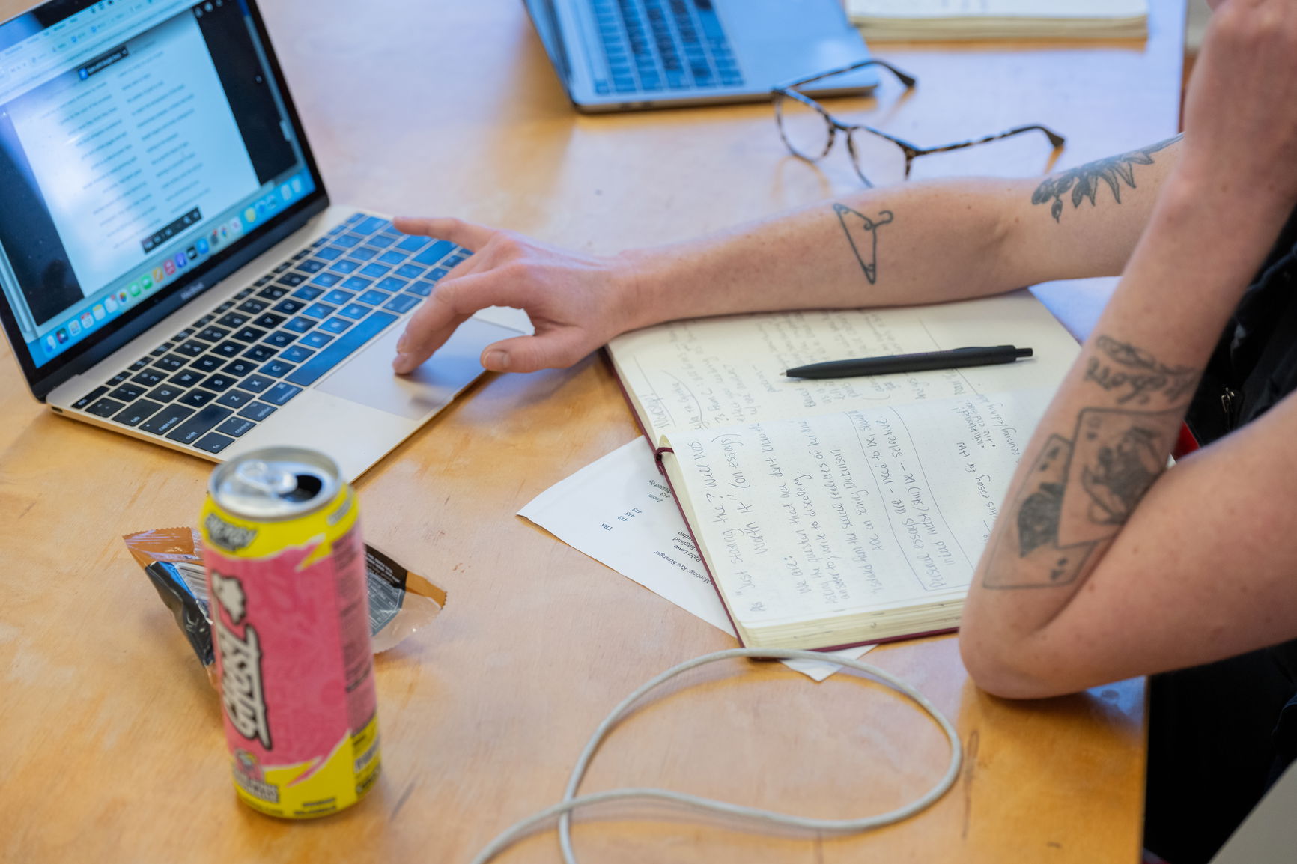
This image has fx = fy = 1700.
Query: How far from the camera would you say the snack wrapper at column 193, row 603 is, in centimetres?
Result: 72.0 cm
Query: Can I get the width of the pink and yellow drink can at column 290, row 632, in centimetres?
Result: 5.7 cm
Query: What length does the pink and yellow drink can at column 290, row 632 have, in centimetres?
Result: 13.7 cm
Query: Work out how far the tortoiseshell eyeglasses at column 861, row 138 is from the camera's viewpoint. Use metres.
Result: 1.144 m
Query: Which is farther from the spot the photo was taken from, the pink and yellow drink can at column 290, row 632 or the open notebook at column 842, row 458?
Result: The open notebook
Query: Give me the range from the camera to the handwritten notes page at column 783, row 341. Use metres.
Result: 0.907 m
